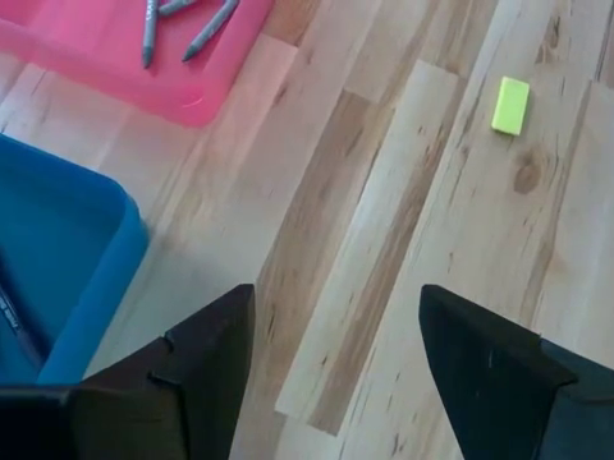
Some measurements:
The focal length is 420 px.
Prompt: Estimate how far the green eraser sits to the left or right of the gripper tips. Measure in mm.
Response: right: 150

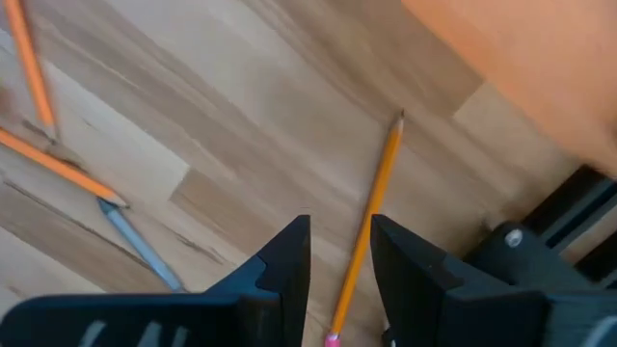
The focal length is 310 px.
Prompt: Estimate how far the thin orange wooden pencil at pixel 392,144 sits to the left or right of the gripper tips. Measure in mm.
Response: right: 39

